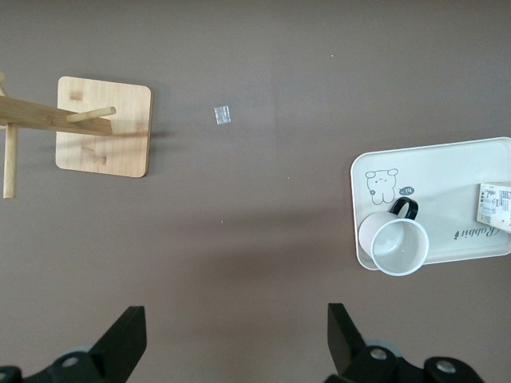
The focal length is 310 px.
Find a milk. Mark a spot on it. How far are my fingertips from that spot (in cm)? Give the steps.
Where the fingertips would meet: pixel (238, 311), depth ≈ 16.4 cm
Milk: pixel (497, 206), depth ≈ 54.3 cm
Ahead = object depth - fingertip depth = 54.3 - 16.4 = 37.9 cm
Right of the fingertips ≈ 43.4 cm
Down from the fingertips ≈ -4.2 cm
Total distance = √(ahead² + right² + down²) = √(37.9² + 43.4² + (-4.2)²) = 57.8 cm
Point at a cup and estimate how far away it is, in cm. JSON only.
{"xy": [396, 246], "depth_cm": 58.0}
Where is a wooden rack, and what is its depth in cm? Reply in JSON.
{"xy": [104, 128], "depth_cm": 51.9}
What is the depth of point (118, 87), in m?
0.532
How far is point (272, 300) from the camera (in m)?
0.591
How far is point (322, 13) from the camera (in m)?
0.526
